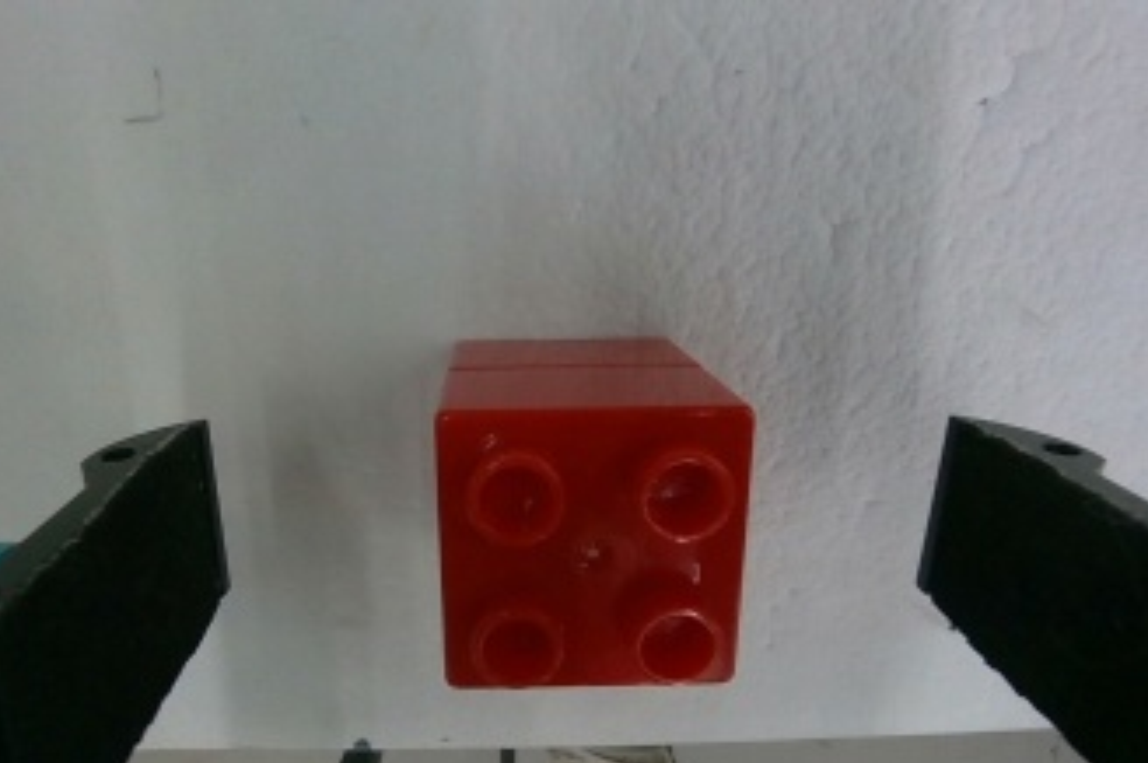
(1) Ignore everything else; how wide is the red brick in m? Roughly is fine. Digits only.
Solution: 0.03
